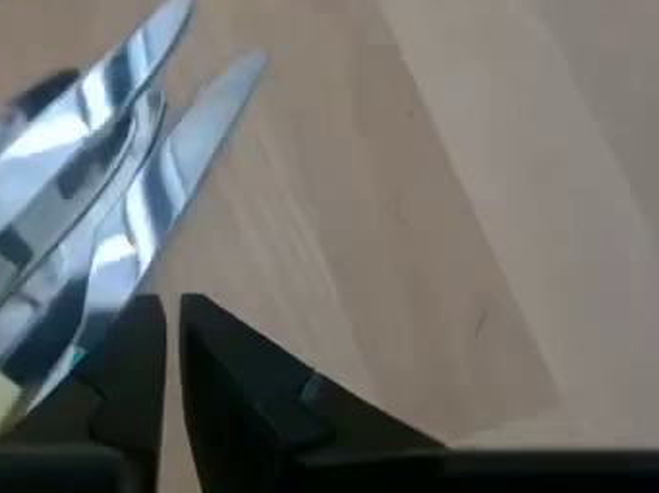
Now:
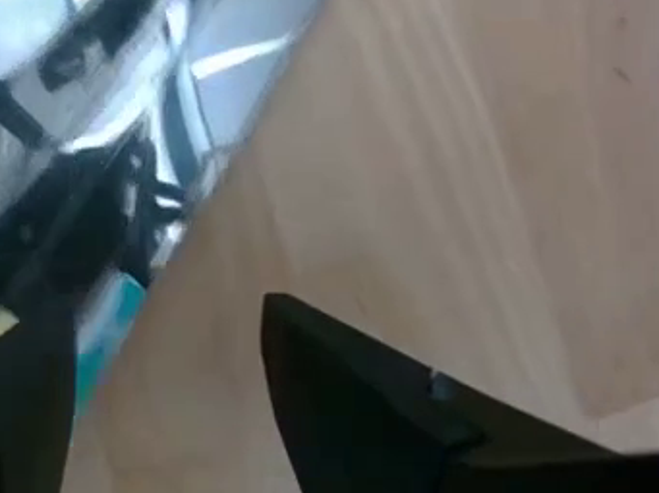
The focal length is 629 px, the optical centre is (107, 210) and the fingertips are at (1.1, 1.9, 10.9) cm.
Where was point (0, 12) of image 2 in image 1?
[7, 180]
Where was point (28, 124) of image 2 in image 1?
[21, 249]
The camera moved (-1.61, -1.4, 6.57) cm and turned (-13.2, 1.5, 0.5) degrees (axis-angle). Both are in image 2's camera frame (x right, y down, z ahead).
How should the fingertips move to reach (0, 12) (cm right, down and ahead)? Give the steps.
Same point in image 1: (7, 180)
Lens distortion: small, but the shift is too small to rely on once the turn is undone
Depth by eye ≈ 11.5 cm
Right of the camera = (x - centre x) * depth / focal length = (0 - 107) * 11.5 / 629 = -2.0 cm
Down from the camera = (y - centre y) * depth / focal length = (12 - 210) * 11.5 / 629 = -3.6 cm
Offset = (right, down, depth) - fingertips = (-2.0, -3.6, 11.5) - (1.1, 1.9, 10.9) = (-3.1, -5.5, 0.6) cm
Would the fingertips close on that exact spot? no
